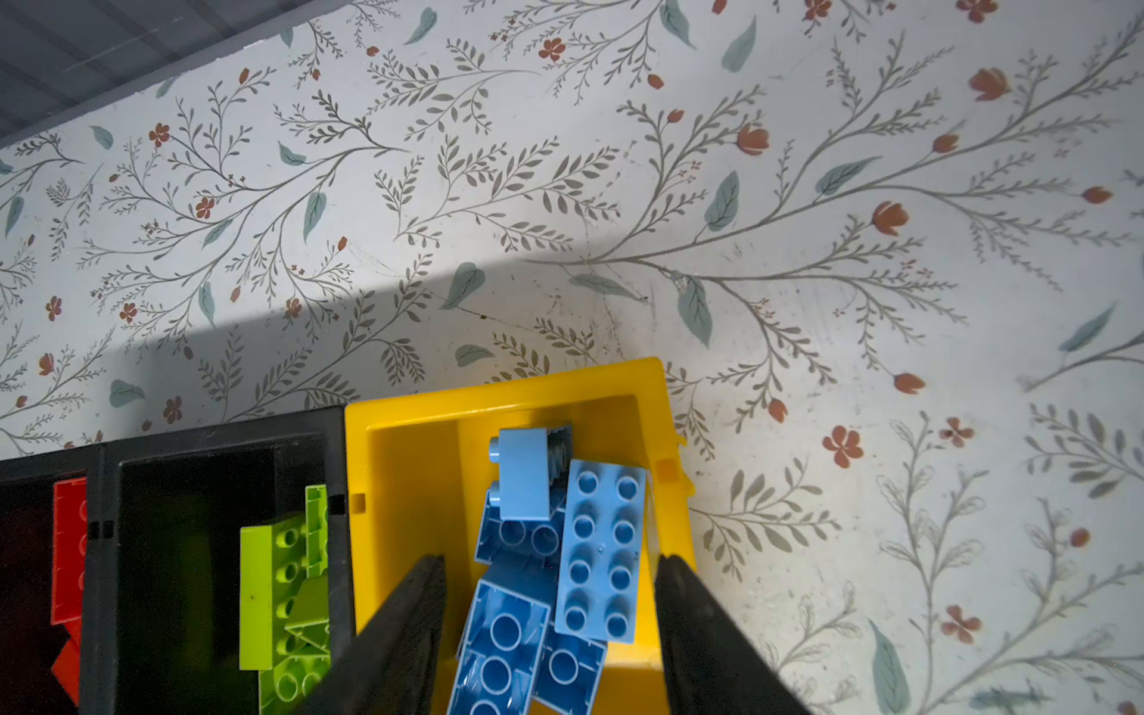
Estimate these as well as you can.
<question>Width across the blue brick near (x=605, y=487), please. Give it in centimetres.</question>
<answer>3.1</answer>
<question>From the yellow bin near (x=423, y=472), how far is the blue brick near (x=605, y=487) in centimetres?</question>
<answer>8.2</answer>
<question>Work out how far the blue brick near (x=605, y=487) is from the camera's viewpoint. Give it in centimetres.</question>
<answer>16.6</answer>
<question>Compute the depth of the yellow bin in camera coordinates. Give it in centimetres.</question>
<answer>18.2</answer>
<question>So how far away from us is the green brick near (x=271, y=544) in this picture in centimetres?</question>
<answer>20.3</answer>
